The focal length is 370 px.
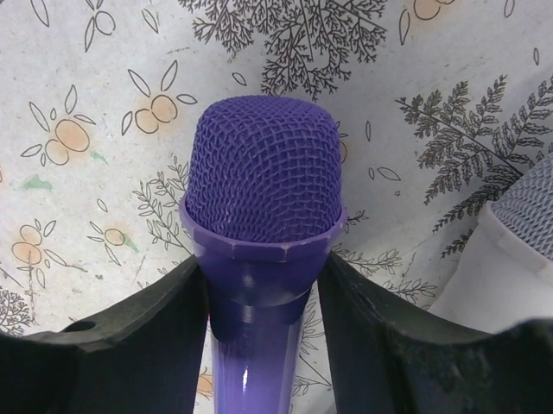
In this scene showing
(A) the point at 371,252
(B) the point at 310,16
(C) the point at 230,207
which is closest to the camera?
(C) the point at 230,207

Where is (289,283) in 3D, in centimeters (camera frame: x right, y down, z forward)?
(0.4, 2.2, 10.7)

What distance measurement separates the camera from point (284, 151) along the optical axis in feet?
0.307

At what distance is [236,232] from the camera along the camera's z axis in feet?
0.314

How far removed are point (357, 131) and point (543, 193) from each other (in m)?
0.058

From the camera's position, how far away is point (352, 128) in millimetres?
130

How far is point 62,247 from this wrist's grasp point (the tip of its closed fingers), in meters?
0.086

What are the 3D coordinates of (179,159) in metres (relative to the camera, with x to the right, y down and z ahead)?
(-0.036, -0.017, 0.137)

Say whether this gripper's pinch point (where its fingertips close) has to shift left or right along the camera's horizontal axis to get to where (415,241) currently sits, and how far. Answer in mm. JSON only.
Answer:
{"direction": "right", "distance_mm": 59}

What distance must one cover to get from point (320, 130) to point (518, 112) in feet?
0.247

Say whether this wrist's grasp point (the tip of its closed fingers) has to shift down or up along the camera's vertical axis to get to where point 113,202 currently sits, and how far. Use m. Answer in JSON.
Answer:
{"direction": "up", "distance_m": 0.022}

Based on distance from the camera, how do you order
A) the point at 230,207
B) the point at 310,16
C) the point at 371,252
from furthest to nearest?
the point at 371,252
the point at 310,16
the point at 230,207

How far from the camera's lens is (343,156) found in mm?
134

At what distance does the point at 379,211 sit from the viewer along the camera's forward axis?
143 millimetres

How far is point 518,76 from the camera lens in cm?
12.1

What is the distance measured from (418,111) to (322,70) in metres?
0.035

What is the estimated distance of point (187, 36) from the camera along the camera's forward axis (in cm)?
11.9

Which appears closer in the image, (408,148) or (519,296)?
(519,296)

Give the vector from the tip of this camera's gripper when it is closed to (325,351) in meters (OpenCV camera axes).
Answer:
(0.028, 0.048, 0.025)

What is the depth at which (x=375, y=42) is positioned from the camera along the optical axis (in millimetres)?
118

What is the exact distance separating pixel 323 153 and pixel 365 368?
0.052 meters

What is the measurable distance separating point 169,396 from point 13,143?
112mm

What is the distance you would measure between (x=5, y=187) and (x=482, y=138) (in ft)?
0.587

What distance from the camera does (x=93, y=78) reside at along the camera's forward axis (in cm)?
12.5

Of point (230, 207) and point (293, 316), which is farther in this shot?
point (293, 316)

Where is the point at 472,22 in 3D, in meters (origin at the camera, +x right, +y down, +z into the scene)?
(0.059, -0.056, 0.115)

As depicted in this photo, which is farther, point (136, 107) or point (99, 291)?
point (99, 291)
